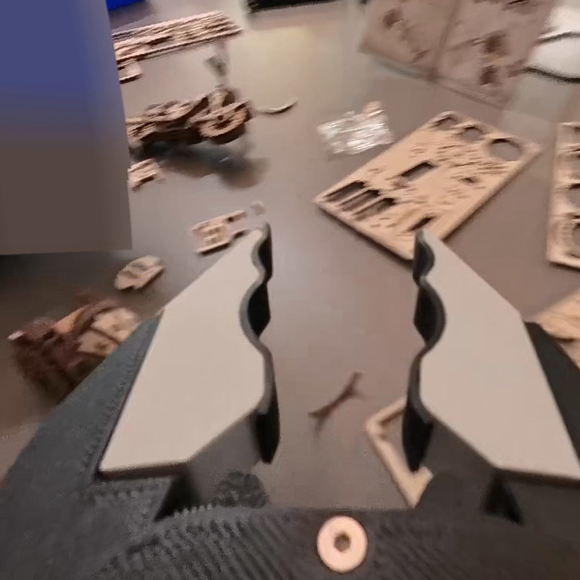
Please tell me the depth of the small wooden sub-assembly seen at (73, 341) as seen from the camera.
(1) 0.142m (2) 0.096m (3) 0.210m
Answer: 3
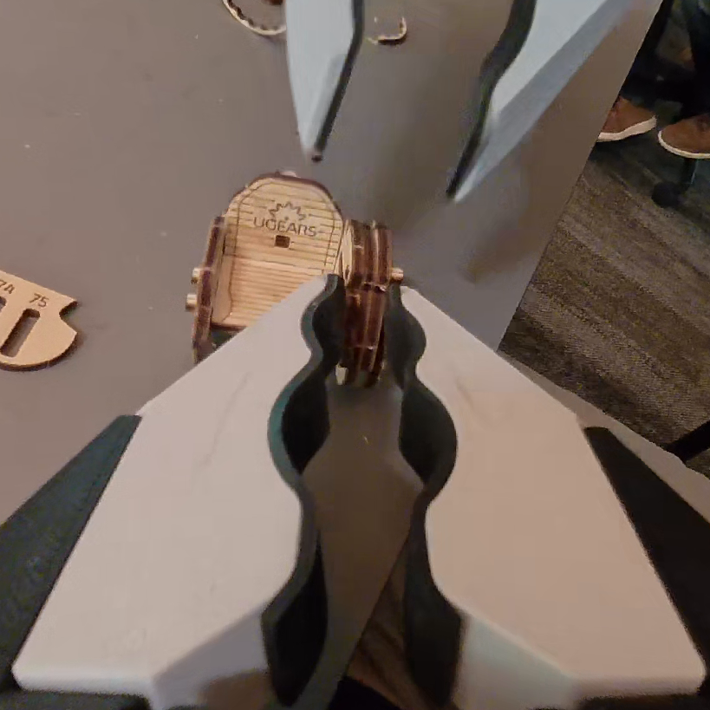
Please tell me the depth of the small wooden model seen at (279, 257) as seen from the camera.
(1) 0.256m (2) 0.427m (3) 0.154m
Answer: 3
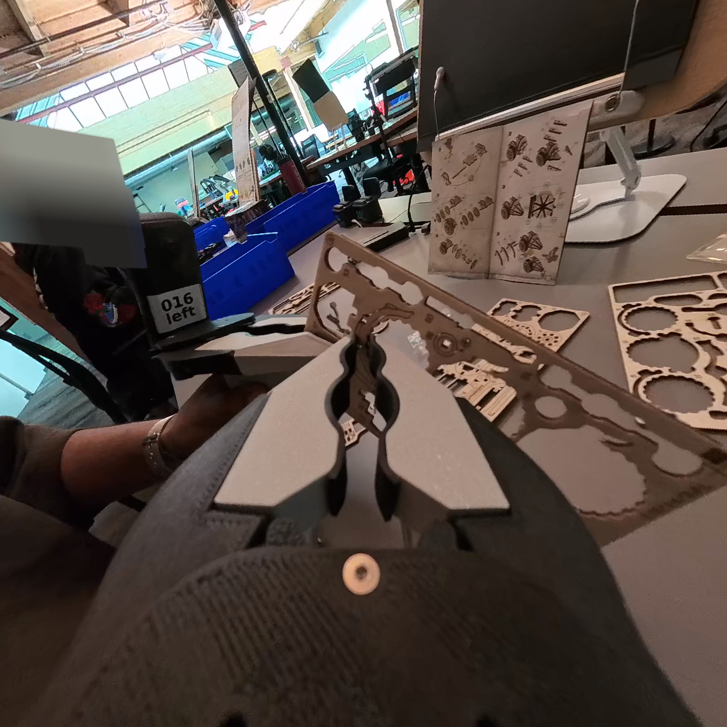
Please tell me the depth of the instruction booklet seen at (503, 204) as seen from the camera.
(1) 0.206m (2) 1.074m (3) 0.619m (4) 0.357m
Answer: 4
